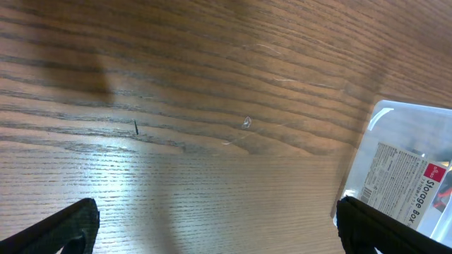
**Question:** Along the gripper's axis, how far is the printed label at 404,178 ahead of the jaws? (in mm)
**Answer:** 96 millimeters.

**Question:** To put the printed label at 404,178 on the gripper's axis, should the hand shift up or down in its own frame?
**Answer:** You'd move down.

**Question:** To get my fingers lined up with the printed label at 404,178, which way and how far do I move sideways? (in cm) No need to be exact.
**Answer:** It comes to 16 centimeters to the right.

